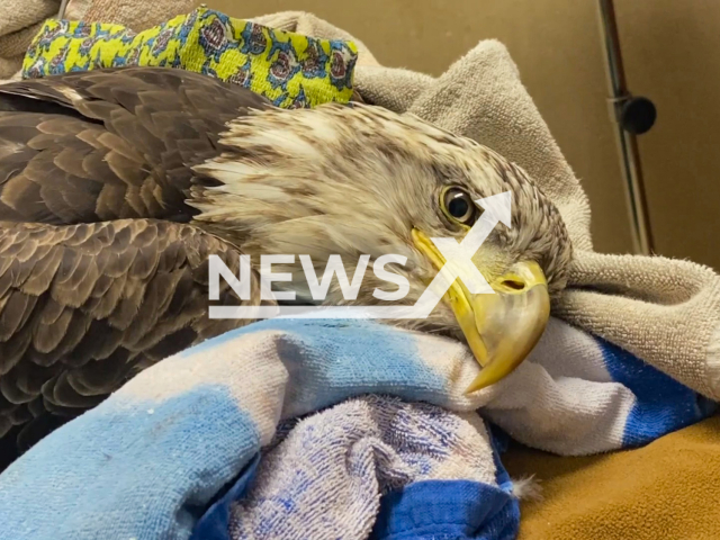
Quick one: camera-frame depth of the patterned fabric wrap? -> 47.7 cm
